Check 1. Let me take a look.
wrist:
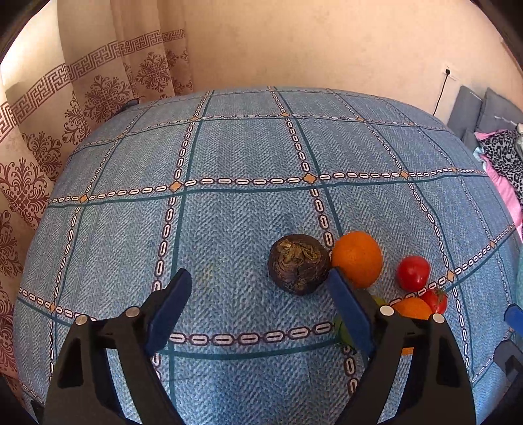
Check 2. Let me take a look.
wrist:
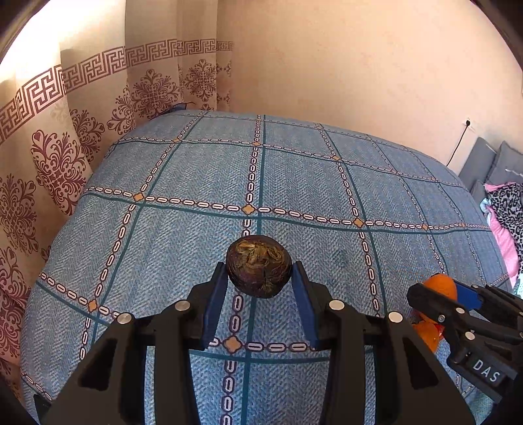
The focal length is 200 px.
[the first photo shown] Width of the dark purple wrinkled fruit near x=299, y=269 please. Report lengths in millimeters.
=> 38 mm
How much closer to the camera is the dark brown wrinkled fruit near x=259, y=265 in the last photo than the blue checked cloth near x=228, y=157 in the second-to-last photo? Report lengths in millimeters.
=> 90 mm
